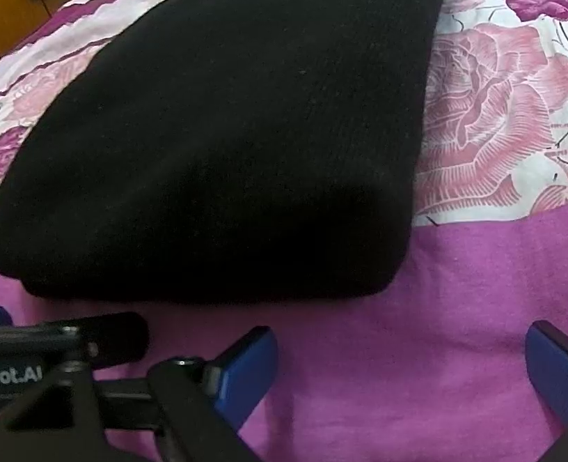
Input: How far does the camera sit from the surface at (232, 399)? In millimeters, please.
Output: Approximately 100mm
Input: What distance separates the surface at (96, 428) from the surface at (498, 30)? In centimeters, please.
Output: Approximately 22.9cm
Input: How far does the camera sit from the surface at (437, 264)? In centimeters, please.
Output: Approximately 15.0cm
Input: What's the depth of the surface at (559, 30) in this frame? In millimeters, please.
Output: Approximately 200mm
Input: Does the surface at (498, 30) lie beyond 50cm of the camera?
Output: No
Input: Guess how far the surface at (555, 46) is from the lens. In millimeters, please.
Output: Approximately 191mm
